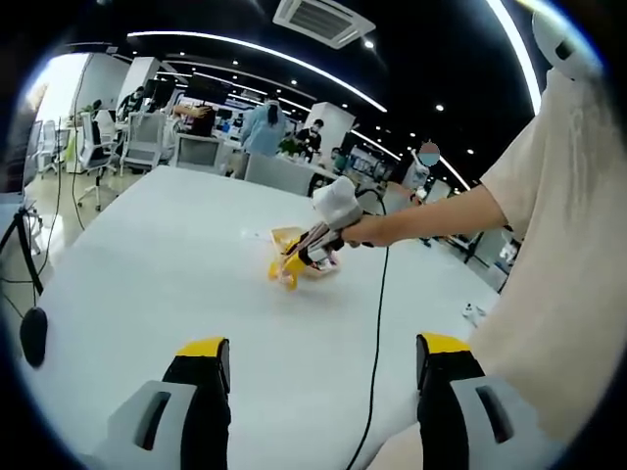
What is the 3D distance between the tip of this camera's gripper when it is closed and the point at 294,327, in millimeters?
250

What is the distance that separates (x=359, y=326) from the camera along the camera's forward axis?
0.413 metres

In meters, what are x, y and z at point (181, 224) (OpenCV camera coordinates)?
(-0.365, -0.046, 0.464)

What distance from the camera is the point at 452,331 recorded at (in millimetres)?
519

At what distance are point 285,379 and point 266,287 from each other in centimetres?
20.2

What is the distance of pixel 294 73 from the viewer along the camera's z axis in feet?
12.785

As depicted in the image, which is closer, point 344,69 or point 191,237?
point 191,237

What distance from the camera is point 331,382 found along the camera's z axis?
0.269 m

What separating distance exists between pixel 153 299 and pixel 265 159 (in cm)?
105.7

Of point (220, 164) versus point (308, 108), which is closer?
point (220, 164)

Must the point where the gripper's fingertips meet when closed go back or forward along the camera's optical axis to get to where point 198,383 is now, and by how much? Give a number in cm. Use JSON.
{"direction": "back", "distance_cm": 6.6}

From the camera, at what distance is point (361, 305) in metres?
0.482

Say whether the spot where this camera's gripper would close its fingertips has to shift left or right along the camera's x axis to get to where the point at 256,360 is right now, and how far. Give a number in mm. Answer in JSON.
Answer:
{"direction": "left", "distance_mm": 89}

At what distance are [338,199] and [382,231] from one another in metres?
0.092

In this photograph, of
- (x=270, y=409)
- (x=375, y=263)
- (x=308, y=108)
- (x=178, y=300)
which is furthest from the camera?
(x=308, y=108)

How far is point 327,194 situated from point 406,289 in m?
0.499

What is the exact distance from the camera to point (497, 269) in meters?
3.594

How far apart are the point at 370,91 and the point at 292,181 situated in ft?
12.470

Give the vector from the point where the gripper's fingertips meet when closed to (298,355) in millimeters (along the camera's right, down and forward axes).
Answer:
(-30, 131, 171)

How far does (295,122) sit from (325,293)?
6.384 meters

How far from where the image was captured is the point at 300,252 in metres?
0.389

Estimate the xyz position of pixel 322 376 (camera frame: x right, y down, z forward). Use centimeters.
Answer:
(0.6, 20.8, 27.4)

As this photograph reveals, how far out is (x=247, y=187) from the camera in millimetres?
949

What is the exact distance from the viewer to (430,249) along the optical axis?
4.729 ft

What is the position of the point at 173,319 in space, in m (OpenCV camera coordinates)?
(-0.223, 0.119, 0.246)

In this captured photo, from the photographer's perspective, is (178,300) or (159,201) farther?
(159,201)

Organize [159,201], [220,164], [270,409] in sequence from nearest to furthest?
[270,409], [159,201], [220,164]
